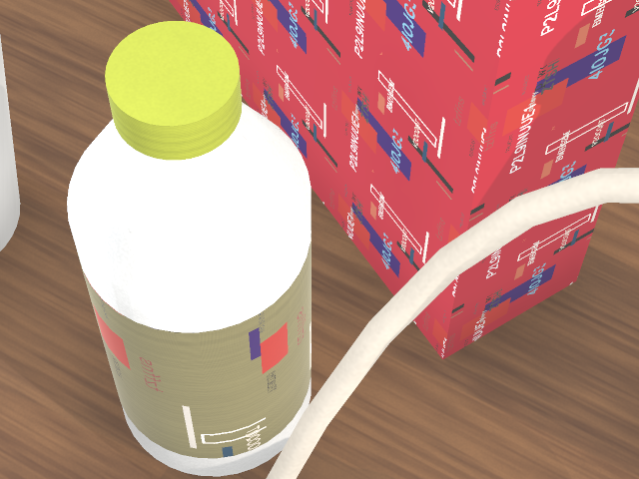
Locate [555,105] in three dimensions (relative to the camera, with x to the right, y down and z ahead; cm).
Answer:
(6.1, -3.5, 34.5)

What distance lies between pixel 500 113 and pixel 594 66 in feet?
0.099

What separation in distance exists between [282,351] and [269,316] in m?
0.026

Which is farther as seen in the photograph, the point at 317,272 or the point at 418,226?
the point at 317,272

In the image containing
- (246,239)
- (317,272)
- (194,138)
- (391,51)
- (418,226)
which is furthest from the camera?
(317,272)

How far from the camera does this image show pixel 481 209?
0.368 meters

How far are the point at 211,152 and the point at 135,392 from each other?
10.5 cm

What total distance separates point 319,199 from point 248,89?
0.163ft

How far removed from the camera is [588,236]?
0.432 meters

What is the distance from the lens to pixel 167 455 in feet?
1.362

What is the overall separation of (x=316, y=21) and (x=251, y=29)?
60mm

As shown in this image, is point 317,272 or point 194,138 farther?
point 317,272

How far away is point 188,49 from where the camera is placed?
302 millimetres

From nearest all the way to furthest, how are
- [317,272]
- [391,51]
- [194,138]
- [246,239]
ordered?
[194,138], [246,239], [391,51], [317,272]

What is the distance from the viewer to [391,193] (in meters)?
0.411

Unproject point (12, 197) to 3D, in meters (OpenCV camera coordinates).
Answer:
(-0.104, -0.014, 0.454)

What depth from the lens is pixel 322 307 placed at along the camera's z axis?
45.4 cm

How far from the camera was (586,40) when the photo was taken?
327 millimetres

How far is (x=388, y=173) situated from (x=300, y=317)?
6.2cm

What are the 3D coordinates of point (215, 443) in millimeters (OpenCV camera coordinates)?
(-31, 61, 399)

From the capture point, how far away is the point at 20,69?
507mm

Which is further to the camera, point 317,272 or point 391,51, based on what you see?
point 317,272

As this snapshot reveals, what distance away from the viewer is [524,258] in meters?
0.415
